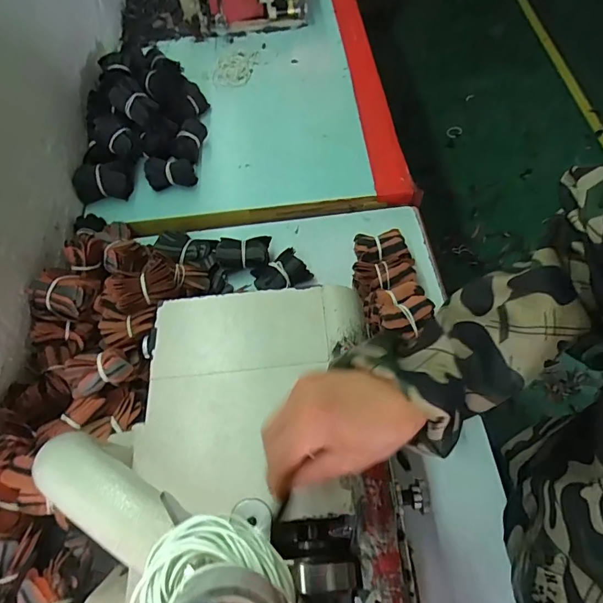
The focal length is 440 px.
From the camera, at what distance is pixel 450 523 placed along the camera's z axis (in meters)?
0.455

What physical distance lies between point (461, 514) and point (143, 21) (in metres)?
1.122

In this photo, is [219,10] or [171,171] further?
[219,10]

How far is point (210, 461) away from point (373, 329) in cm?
25.4

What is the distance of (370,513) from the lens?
1.156 ft

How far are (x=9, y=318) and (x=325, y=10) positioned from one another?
0.926 meters

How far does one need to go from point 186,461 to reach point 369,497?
0.524 ft

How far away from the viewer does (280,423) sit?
29.7 centimetres

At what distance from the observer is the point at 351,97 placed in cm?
83.6

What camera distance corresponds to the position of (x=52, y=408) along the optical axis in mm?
492

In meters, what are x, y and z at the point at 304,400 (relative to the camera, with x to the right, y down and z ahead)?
(0.002, 0.064, 0.280)

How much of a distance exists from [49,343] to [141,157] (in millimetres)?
367

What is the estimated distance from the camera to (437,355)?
0.295m

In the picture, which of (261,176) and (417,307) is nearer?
(417,307)

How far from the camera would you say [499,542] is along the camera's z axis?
1.455 feet

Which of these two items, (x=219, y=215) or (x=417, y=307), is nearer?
(x=417, y=307)

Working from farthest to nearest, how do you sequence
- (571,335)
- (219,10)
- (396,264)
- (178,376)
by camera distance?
(219,10)
(396,264)
(178,376)
(571,335)

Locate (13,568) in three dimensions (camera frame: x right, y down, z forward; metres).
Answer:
(-0.265, 0.246, 0.401)

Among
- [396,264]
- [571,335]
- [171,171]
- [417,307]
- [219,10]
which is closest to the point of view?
[571,335]

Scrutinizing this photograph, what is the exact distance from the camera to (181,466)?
1.240 feet

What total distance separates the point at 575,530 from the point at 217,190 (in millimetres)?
655

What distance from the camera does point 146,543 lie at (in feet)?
0.785

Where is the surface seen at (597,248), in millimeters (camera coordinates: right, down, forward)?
(179, -32, 264)
